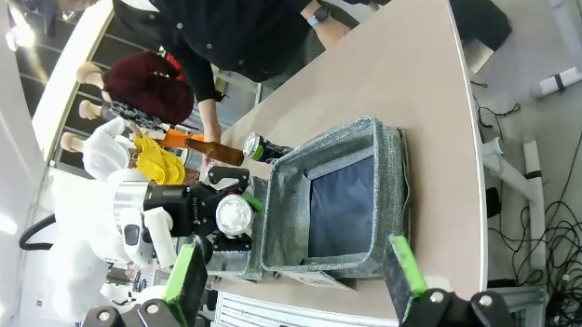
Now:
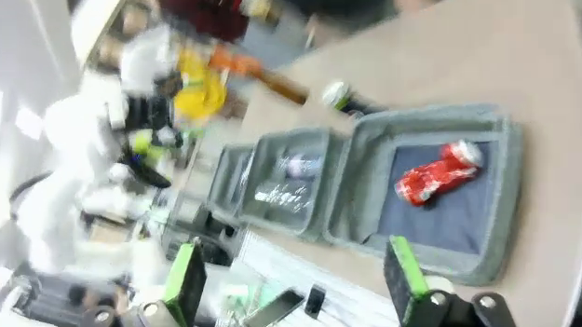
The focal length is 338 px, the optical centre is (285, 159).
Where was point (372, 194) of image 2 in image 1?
[299, 225]
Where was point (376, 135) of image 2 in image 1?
[292, 174]
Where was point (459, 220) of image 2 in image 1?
[367, 226]
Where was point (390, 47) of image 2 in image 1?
[300, 97]
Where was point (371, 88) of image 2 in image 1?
[289, 137]
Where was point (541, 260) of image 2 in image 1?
[442, 239]
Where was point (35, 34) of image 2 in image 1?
out of view
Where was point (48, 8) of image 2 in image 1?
[8, 109]
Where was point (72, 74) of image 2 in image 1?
[39, 173]
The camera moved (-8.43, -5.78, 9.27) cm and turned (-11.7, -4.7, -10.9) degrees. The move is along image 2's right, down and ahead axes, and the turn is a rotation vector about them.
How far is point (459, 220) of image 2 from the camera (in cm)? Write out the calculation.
Match in image 1: (367, 226)
Lens distortion: too large to triangulate
Estimated depth ≈ 42.5 cm
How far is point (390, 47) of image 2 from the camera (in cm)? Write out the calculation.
Match in image 1: (300, 97)
Lens distortion: too large to triangulate
Estimated depth ≈ 70.3 cm
